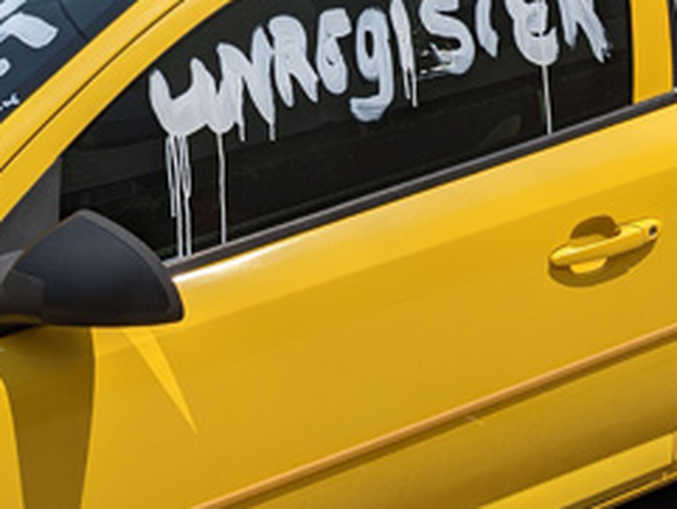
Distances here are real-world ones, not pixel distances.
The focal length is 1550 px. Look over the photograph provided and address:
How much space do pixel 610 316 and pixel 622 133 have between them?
0.37 metres

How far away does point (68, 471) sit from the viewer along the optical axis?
2550mm

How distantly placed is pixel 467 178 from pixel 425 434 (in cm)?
49

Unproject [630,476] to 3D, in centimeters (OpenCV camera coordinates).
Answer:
(61, 46, 330)

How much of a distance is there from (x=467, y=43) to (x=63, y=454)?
1.13 m

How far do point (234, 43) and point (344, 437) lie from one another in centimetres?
74

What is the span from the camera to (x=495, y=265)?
9.68ft

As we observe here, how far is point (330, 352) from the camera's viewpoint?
109 inches

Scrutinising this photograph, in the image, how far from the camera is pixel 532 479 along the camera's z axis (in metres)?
3.17

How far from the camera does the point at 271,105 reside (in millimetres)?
2797

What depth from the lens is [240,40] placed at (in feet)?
9.10

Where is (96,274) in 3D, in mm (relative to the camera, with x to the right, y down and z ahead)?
(-372, 30, 2373)

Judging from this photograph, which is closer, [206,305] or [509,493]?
[206,305]

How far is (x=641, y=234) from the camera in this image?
3103mm

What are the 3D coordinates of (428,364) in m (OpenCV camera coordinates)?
(0.17, 0.20, 2.91)

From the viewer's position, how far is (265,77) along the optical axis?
280 centimetres

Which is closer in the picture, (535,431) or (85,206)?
(85,206)

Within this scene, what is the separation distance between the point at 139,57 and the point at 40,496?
0.75 metres

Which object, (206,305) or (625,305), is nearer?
(206,305)

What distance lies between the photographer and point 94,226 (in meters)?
2.41

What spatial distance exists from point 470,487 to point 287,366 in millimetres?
540
